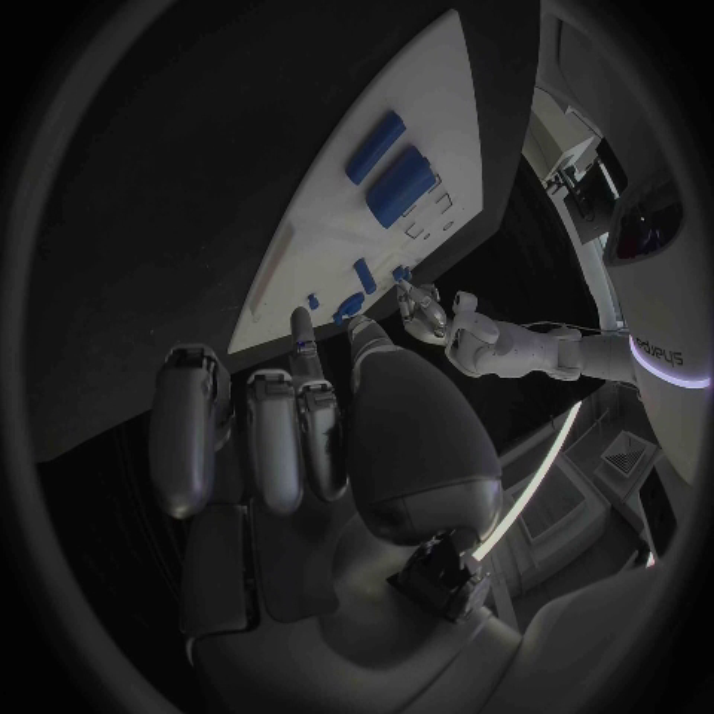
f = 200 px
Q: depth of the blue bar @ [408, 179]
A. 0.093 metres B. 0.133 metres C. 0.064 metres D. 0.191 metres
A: B
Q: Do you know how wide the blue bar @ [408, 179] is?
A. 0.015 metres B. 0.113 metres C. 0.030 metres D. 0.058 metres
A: C
